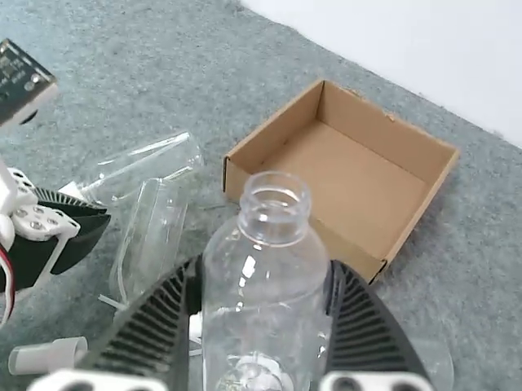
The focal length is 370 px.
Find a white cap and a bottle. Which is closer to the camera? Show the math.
White cap: at (41, 358), depth ~ 23.5 cm
Bottle: at (267, 264), depth ~ 11.6 cm
Depths: 11.6 < 23.5
Closer: bottle
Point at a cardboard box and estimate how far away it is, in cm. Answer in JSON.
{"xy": [373, 170], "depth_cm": 38.9}
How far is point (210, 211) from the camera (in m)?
0.335
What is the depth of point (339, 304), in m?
0.106
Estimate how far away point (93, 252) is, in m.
0.299
